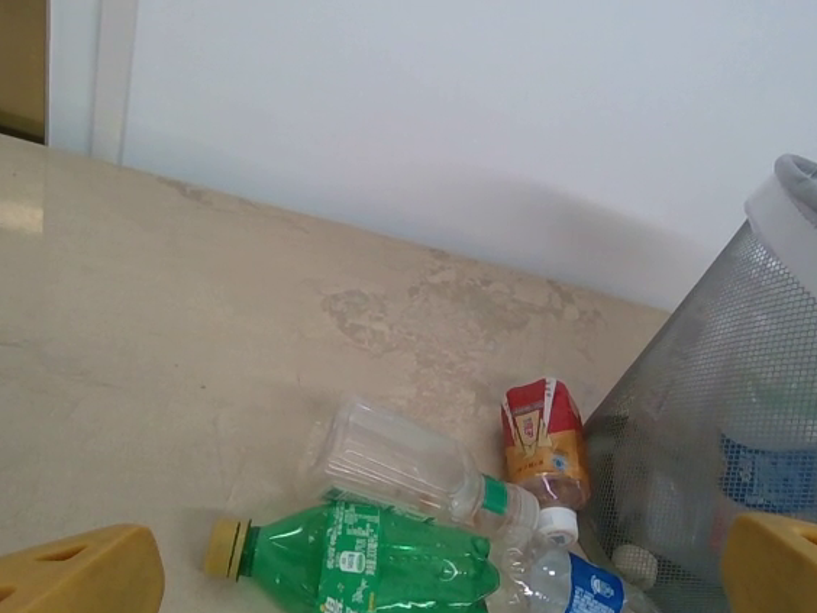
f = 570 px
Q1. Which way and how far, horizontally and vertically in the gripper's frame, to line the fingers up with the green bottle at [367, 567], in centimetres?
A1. left: 3.7 cm; down: 17.2 cm

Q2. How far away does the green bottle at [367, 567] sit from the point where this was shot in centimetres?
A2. about 30.3 cm

